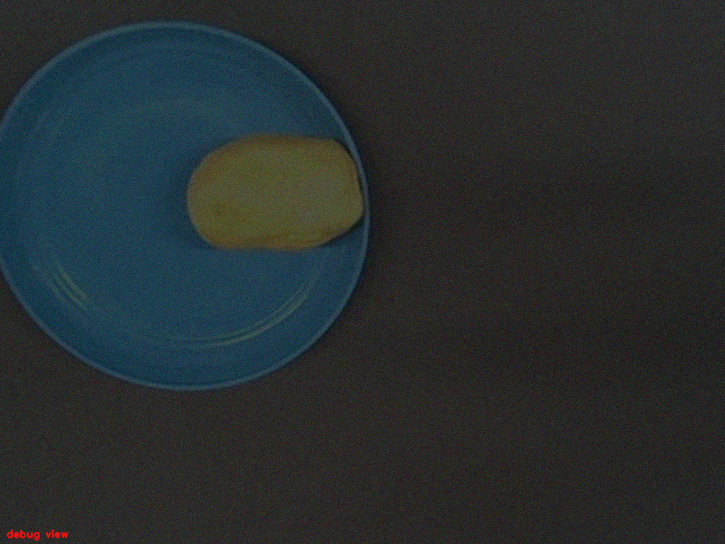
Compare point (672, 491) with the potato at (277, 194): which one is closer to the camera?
The nearer one is the potato at (277, 194).
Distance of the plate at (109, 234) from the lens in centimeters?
It's 45.8 cm away.
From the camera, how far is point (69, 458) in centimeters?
Somewhere near 50.3 cm.
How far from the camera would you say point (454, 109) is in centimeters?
45.7 cm or so.
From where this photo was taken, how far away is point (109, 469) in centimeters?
Looks like 50.7 cm.
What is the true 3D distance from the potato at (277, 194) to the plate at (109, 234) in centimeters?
~10.6 cm
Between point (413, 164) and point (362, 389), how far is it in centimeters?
I'd say 14.0 cm.
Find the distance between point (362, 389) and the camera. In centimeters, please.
50.1 cm.
